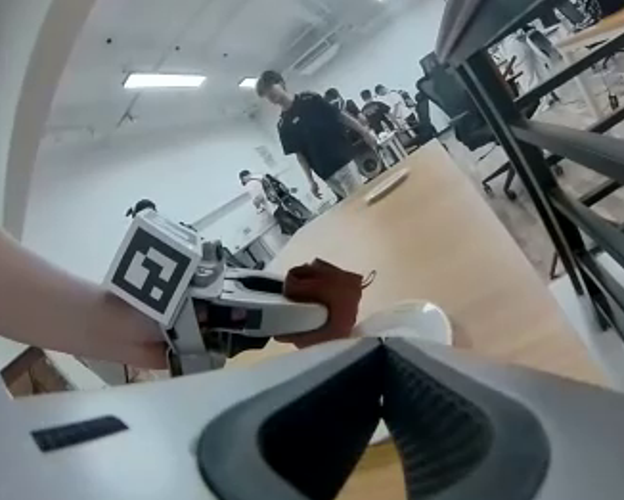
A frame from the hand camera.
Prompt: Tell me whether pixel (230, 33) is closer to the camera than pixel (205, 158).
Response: Yep

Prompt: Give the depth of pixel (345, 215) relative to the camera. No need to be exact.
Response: 1.0 metres

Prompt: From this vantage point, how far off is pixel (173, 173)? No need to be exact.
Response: 3.8 metres

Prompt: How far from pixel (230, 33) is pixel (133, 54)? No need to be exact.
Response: 1.4 metres

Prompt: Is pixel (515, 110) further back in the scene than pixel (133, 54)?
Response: Nope

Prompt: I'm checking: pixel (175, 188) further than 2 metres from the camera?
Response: Yep

